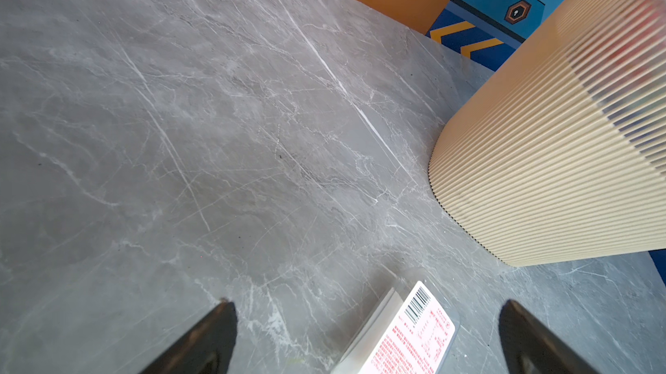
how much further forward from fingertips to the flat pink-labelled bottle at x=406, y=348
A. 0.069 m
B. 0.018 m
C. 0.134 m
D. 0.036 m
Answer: A
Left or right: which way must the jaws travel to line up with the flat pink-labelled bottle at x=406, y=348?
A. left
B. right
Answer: B
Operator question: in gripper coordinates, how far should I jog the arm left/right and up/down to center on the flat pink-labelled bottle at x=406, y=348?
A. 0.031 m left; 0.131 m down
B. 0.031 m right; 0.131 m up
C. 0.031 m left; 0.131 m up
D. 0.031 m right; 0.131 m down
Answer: D
